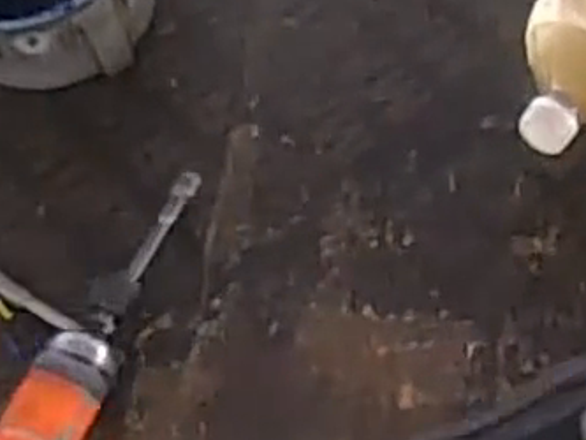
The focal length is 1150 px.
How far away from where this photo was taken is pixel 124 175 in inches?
28.33

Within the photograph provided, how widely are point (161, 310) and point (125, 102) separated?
149 mm

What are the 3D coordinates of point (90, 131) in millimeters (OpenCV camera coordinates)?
(-125, -55, 740)

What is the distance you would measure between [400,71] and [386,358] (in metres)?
0.200

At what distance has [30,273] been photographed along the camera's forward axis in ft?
2.273

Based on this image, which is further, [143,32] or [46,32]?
[143,32]

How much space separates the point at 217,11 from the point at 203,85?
6.1 cm

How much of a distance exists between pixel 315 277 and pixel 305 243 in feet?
0.078

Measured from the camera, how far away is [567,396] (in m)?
0.510

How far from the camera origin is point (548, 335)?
0.642 meters

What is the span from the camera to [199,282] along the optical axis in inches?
26.80

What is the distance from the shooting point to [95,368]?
628mm

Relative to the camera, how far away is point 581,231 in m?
0.674

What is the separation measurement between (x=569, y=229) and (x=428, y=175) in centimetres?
9.3

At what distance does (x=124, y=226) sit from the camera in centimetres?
70.4

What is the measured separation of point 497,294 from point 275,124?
0.179 metres

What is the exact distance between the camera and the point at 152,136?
0.733m

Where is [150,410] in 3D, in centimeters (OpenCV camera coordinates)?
(-7.7, 10.5, 64.5)

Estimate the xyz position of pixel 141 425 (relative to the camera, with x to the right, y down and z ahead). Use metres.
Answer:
(-0.081, 0.112, 0.642)
